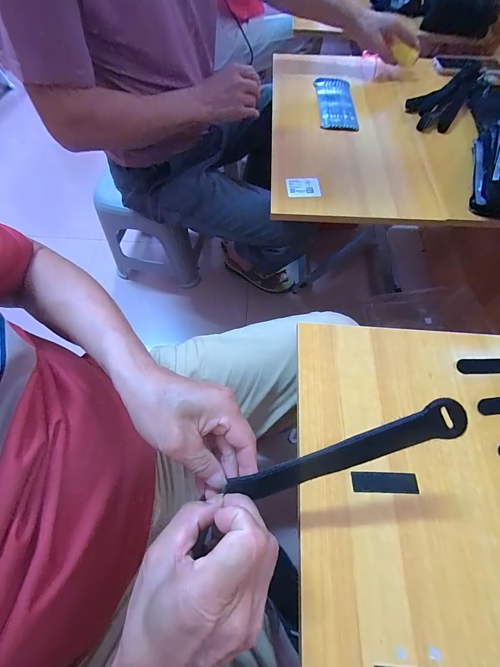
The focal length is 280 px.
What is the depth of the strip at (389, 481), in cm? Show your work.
Endpoints: (351, 482), (417, 483)
Real span ≈ 7.0 cm
Apparent span = √((417 − 351)² + (483 − 482)²) = 66 px
Depth = focal length × real span / apparent span = 280 × 7.0 / 66 = 29.7 cm
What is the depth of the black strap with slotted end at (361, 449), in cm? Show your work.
Endpoints: (224, 487), (465, 413)
Real span ≈ 19.8 cm
Apparent span = √((465 − 224)² + (487 − 413)²) = 252 px
Depth = focal length × real span / apparent span = 280 × 19.8 / 252 = 22.0 cm
